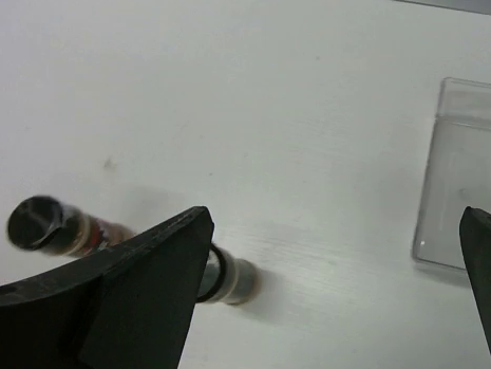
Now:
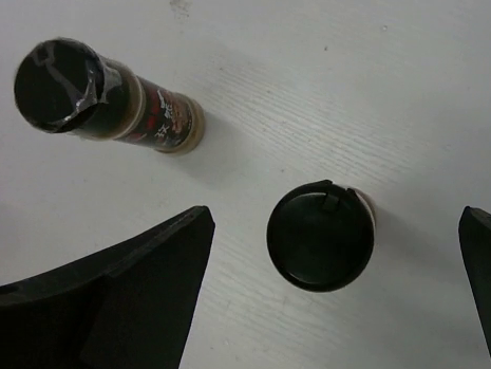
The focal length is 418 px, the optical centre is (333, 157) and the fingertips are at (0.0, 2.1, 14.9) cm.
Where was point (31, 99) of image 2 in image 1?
[18, 233]
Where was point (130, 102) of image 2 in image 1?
[79, 227]
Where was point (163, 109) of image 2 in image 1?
[101, 231]
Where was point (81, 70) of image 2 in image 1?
[49, 210]
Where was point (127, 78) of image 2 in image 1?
[77, 213]
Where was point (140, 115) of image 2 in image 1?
[86, 236]
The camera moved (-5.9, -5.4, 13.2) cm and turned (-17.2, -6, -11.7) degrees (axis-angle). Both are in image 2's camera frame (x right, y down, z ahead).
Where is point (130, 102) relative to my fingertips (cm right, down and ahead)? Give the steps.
In image 1: (79, 227)
Lens distortion: small
Without the rotation = (79, 227) rotated by (17.2, 6, 11.7) degrees = (137, 54)
Shift in y = 54 - 102 = -48 px
Pixels from centre = 54 - 157 = -103 px
Depth = (focal length · move down - pixels from centre · move ahead) / shift = (418 · (-5.4) - (-103) · 13.2) / (-48) = (-2257.2 - (-1359.6)) / (-48) = -897.6 / (-48) = 18.7 cm
Right of the camera = (x - centre x) · depth / focal length = (130 - 333) · 18.7 / 418 = -9.1 cm
Down from the camera = (y - centre y) · depth / focal length = (102 - 157) · 18.7 / 418 = -2.5 cm
From the fingertips = (right, down, depth) - fingertips = (-9.1, -2.5, 18.7) - (0.0, 2.1, 14.9) = (-9.1, -4.6, 3.8) cm
Between the fingers? no
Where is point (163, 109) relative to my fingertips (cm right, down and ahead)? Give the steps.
In image 1: (101, 231)
Lens distortion: small
Without the rotation = (101, 231) rotated by (17.2, 6, 11.7) degrees = (157, 62)
Shift in y = 62 - 109 = -47 px
Pixels from centre = 62 - 157 = -95 px
Depth = (focal length · move down - pixels from centre · move ahead) / shift = (418 · (-5.4) - (-95) · 13.2) / (-47) = (-2257.2 - (-1254)) / (-47) = -1003.2 / (-47) = 21.3 cm
Right of the camera = (x - centre x) · depth / focal length = (163 - 333) · 21.3 / 418 = -8.7 cm
Down from the camera = (y - centre y) · depth / focal length = (109 - 157) · 21.3 / 418 = -2.4 cm
From the fingertips = (right, down, depth) - fingertips = (-8.7, -2.4, 21.3) - (0.0, 2.1, 14.9) = (-8.7, -4.5, 6.4) cm
Between the fingers? no
